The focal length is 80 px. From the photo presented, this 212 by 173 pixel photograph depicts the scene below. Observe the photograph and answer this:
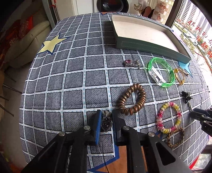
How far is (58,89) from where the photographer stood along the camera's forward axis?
142 mm

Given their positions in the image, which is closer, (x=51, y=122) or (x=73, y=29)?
(x=51, y=122)

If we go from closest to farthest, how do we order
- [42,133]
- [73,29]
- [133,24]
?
[42,133] < [73,29] < [133,24]

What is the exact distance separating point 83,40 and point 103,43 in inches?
2.48

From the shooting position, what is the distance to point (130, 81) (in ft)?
0.49

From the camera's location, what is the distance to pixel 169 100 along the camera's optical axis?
0.456 feet

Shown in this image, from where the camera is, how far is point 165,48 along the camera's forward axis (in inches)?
6.19

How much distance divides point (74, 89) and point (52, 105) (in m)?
0.06

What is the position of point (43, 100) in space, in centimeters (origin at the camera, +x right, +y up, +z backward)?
(-13.1, -1.9, -13.2)

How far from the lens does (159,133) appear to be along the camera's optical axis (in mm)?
116

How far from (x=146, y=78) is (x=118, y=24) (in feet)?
0.81

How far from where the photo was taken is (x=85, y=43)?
0.19 m

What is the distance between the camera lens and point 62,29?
0.23 meters

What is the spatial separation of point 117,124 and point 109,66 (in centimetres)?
11.7

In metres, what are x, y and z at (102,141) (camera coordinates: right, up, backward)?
(-0.007, -0.080, -0.113)

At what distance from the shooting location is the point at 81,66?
160mm

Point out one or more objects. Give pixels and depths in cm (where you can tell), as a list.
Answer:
- brown coil bracelet [131,100]
- green tray [145,45]: 16.2 cm
- dark heart pendant [106,123]: 12.0 cm
- sofa [26,43]
- pink-stone brooch [131,63]: 15.7 cm

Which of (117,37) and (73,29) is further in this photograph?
(73,29)
